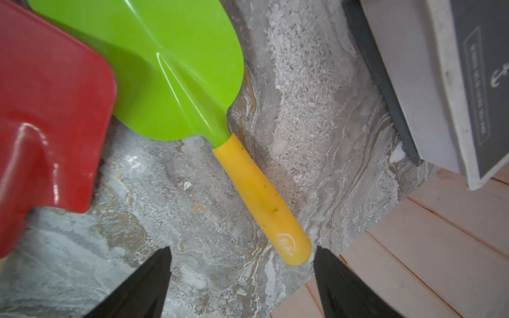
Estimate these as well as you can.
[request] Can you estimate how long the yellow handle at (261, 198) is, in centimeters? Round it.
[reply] About 10 centimeters
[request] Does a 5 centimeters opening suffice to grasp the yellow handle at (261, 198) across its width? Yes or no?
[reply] Yes
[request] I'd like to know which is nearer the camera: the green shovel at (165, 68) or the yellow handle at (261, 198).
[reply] The green shovel
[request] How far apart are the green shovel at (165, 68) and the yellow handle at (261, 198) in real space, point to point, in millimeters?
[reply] About 88 millimeters
